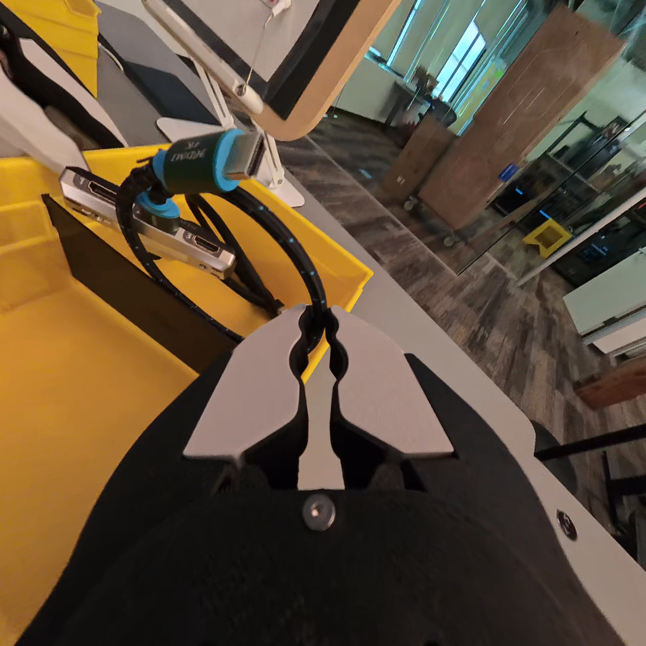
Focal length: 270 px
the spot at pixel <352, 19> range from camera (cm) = 24.8
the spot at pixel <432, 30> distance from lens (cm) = 442.7
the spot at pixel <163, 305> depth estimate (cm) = 19.3
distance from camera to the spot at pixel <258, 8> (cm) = 28.0
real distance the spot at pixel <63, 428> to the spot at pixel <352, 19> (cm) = 40.3
